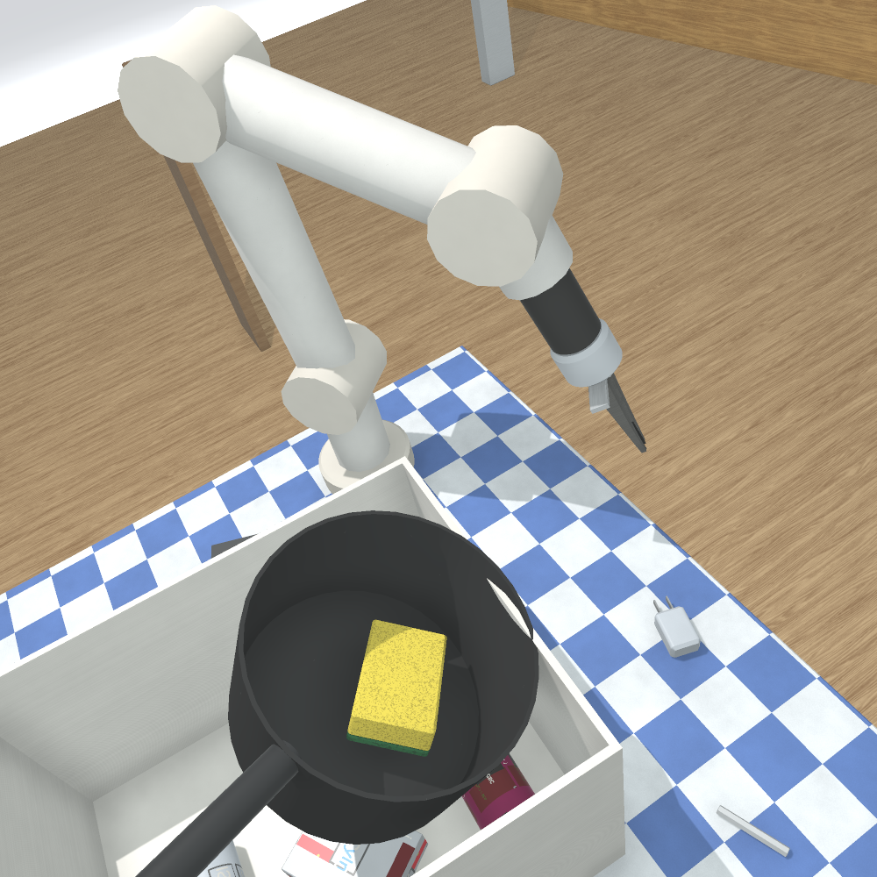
Measure the sponge at (399, 688) to the plug at (676, 631), straight line. Use cm. Return JSON.

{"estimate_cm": 31.0}

Measure the pot at (319, 674) to the spot at (807, 58), straight line. Use cm. Return JSON.

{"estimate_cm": 336.3}

Measure the spot at (70, 702) to the spot at (787, 458), straight line. Use cm. Return JSON.

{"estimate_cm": 166.9}

Measure the spot at (502, 766) to the spot at (802, 303), straight line. Use cm. Return JSON.

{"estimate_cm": 195.1}

Measure the spot at (5, 778) to the spot at (488, 861), straight line. Use cm. Return JSON.

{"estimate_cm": 38.9}

is the pot at (319, 674) nearer to camera compared to the plug at (676, 631)
Return JSON.

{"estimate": true}

From where the camera sits, does the sponge at (399, 688) lie nearer than the spot at (502, 766)? Return JSON.

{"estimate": true}

